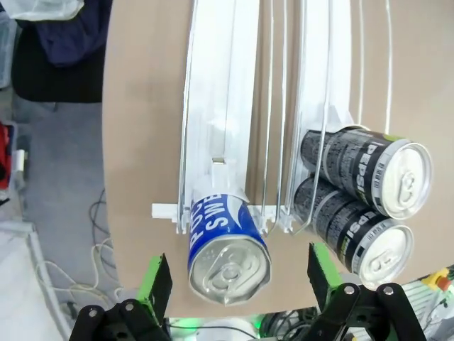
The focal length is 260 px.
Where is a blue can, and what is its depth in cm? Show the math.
Pixel: (229, 262)
Opposite edges: (189, 249), (267, 249)
Size in pixels = 267 - 189 = 78 px
Actual size ≈ 4.6 cm
Distance = focal length · actual size / size in pixels = 260 · 4.6 / 78 = 15.3 cm
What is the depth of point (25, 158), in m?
1.065
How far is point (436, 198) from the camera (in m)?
0.336
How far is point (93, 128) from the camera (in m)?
1.089
